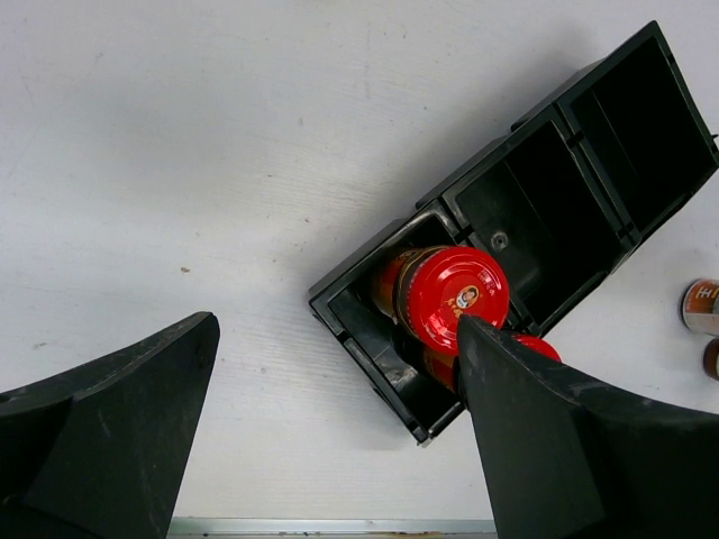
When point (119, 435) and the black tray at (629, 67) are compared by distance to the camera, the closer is point (119, 435).
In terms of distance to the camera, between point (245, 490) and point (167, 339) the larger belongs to point (245, 490).
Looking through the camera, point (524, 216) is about 0.424 m away.
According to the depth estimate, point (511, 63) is 0.410 m from the camera.
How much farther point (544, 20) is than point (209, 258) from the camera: 0.059 m.
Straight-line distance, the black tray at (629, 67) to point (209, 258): 0.401 m.
